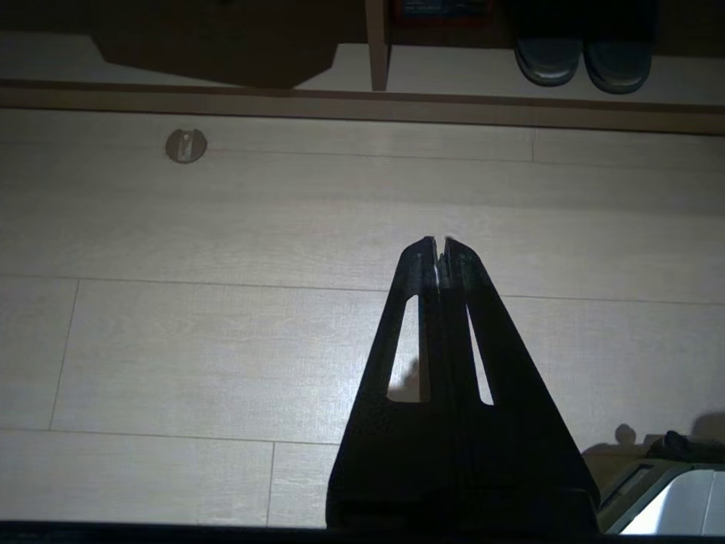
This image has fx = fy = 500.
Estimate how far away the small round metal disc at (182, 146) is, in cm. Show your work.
Physical size: about 6.3 cm
Endpoints: (164, 146), (207, 146)
Size in the image = 207 - 164 = 43 px
Distance from the camera = focal length * physical size / size in the image = 500 * 6.3 / 43 = 73.3 cm
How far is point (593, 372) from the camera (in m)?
0.644
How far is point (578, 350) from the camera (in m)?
0.651
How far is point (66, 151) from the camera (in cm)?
71.6
